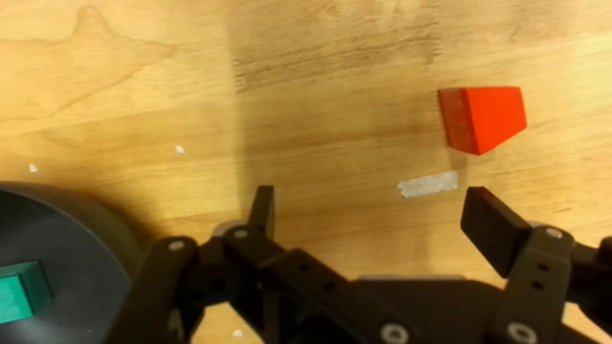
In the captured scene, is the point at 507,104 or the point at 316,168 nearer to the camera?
the point at 507,104

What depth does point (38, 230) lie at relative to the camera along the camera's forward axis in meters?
0.25

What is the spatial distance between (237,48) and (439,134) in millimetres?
146

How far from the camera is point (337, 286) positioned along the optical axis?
0.08 metres

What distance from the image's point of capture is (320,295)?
8.0 cm

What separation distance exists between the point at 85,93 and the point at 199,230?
0.12 metres

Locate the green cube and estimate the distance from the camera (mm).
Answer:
(21, 292), 237 mm

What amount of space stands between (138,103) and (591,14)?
29.7 cm

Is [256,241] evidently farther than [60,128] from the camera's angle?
No

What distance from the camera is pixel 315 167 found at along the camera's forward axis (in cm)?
24.3

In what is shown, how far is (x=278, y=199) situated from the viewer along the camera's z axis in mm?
248

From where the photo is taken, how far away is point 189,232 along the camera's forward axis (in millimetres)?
254

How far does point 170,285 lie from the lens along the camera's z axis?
0.292ft

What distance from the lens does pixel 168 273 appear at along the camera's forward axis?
3.68 inches

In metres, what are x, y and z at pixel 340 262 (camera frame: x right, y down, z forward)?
(0.024, 0.065, 0.258)

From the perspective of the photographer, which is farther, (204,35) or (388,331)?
(204,35)

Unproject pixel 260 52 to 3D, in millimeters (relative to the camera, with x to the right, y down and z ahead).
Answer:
(-30, -79, 228)

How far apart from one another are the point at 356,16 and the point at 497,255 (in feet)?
0.54
